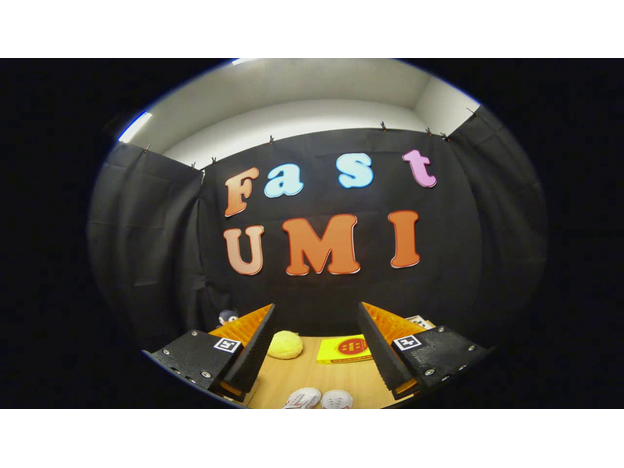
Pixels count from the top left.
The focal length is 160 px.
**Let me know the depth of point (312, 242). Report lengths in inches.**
30.1

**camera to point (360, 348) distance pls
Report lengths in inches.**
17.8

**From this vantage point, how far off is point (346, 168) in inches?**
29.6

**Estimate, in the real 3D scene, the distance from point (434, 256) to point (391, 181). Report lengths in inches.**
19.1

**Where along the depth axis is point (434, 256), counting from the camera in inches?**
25.3

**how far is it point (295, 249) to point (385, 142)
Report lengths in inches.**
35.0

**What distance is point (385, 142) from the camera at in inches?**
28.2

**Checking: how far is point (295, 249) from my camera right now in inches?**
30.8

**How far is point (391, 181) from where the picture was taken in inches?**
27.7

